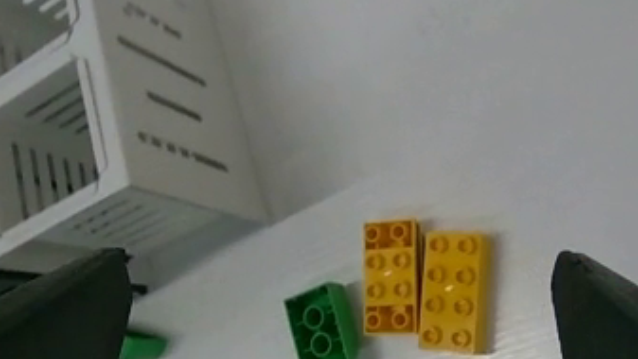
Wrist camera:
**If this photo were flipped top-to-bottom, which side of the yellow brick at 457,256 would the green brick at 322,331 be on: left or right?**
Left.

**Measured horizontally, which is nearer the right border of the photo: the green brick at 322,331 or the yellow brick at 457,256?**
The yellow brick.

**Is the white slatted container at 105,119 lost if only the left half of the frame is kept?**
No.

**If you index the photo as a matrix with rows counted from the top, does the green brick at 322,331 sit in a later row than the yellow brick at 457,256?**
Yes.

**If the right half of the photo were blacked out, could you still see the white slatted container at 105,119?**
Yes.

